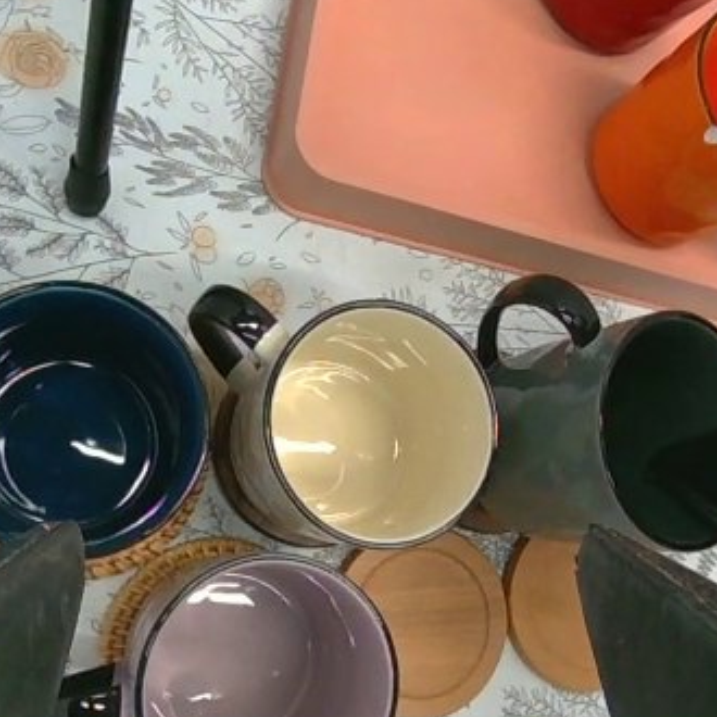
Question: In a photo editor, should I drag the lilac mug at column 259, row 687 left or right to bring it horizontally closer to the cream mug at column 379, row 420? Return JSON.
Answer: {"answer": "right"}

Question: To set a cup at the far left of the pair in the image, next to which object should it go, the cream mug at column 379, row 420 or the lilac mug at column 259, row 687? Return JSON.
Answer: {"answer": "the lilac mug"}

